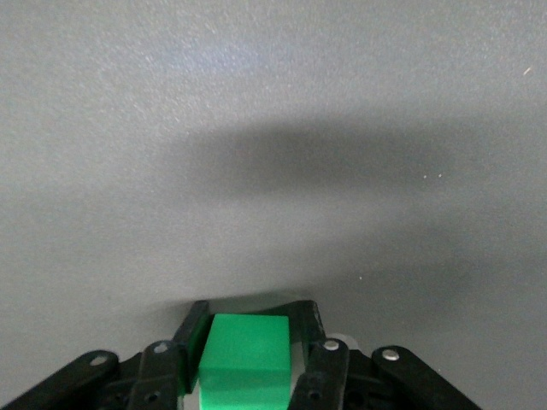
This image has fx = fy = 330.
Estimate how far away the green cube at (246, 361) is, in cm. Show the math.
True size ≈ 3.5 cm
Endpoints: (200, 361), (291, 361)
Apparent size = 291 - 200 = 91 px
Distance from the camera = focal length · true size / apparent size = 330 · 3.5 / 91 = 12.7 cm
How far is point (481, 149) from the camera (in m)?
0.13
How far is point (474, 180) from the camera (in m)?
0.14
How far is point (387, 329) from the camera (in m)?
0.15
